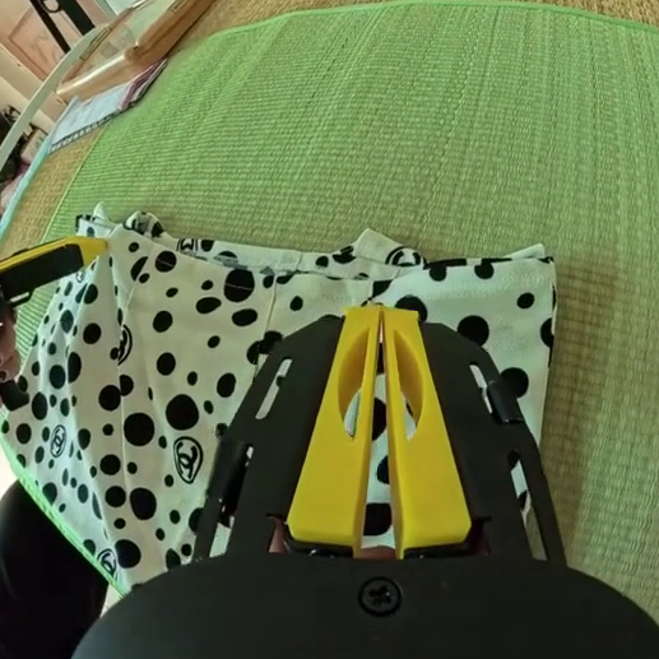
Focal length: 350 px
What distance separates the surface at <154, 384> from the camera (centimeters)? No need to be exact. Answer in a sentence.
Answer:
The camera is separated from the surface at <154, 384> by 29 cm.
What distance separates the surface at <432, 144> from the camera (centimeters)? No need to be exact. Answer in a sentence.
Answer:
The camera is separated from the surface at <432, 144> by 27 cm.
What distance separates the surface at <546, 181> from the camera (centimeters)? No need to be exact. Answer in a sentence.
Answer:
The camera is separated from the surface at <546, 181> by 23 cm.
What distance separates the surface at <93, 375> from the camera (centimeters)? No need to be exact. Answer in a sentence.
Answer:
The camera is separated from the surface at <93, 375> by 32 cm.
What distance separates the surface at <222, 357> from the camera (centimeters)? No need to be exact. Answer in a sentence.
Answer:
The camera is separated from the surface at <222, 357> by 27 cm.
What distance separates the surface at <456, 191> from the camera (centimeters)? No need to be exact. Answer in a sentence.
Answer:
The camera is separated from the surface at <456, 191> by 25 cm.
